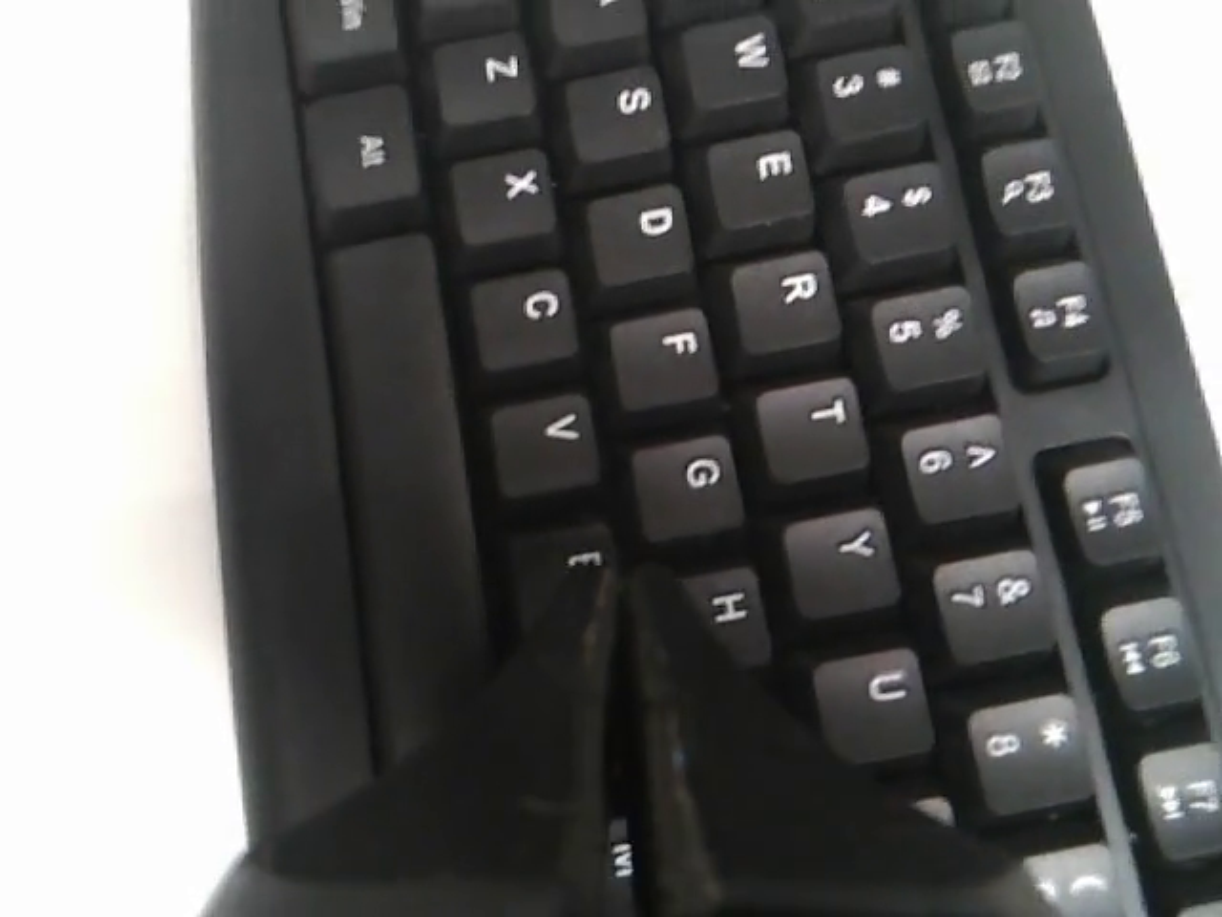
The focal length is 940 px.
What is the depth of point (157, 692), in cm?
14.3
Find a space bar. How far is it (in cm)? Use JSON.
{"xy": [405, 469], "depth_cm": 13.4}
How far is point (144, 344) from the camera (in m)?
0.153
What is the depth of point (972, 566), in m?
0.129
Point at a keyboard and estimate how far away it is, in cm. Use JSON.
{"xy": [770, 297], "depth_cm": 13.7}
